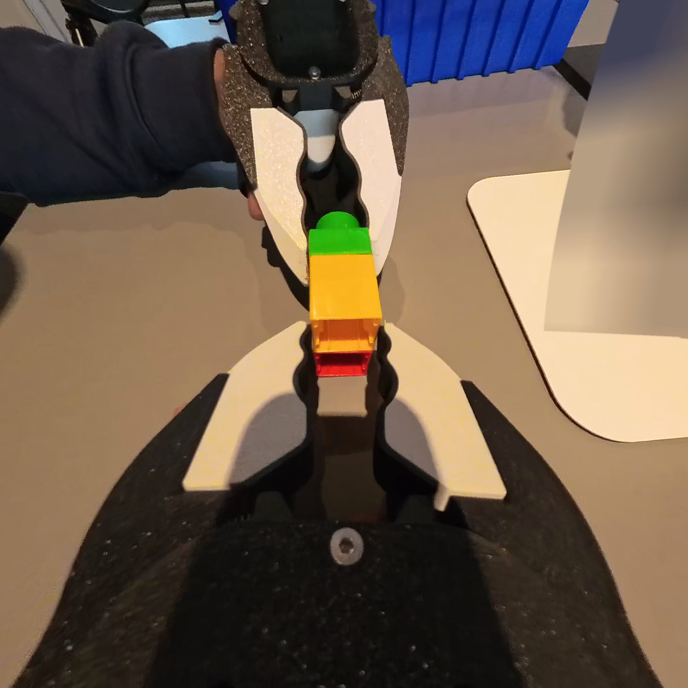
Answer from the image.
Operator: What's the distance to the red block located at 342,363 from the camera position?
Robot: 16.4 centimetres.
Operator: How far from the yellow block located at 344,286 is the surface at 470,206?
Robot: 17.8 centimetres.
Operator: What's the camera-distance offset of the surface at 470,206 beyond the yellow block located at 344,286?
Robot: 11.1 centimetres.
Operator: How much is the distance from the surface at 576,469 to the red block located at 342,363?
Robot: 13.4 centimetres.
Operator: What's the z-distance of the surface at 464,306 from the camera?
Robot: 20.0 centimetres.
Operator: How far into the scene is the surface at 204,311, counting from the camera?
Robot: 20.9 centimetres.
